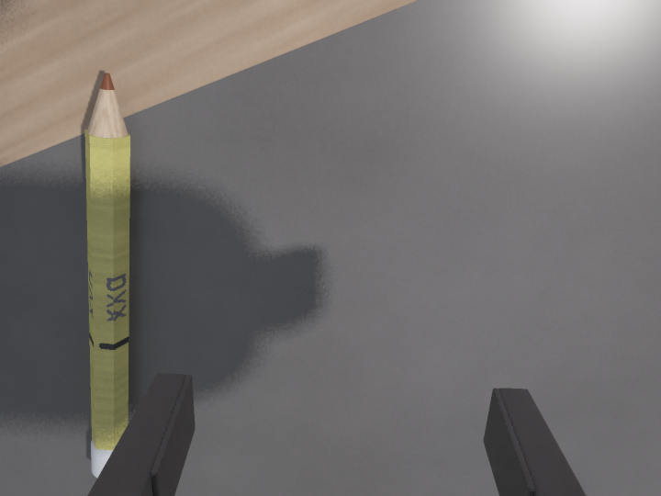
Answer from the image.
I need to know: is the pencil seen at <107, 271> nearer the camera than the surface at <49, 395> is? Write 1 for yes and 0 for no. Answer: 1
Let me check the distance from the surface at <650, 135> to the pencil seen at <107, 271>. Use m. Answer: around 0.137 meters
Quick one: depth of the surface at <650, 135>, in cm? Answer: around 15.2 centimeters
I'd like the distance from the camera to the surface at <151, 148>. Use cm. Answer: around 15.3 centimeters
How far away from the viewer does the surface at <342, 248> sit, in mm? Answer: around 164 millimeters
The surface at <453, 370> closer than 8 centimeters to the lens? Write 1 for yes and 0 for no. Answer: 0
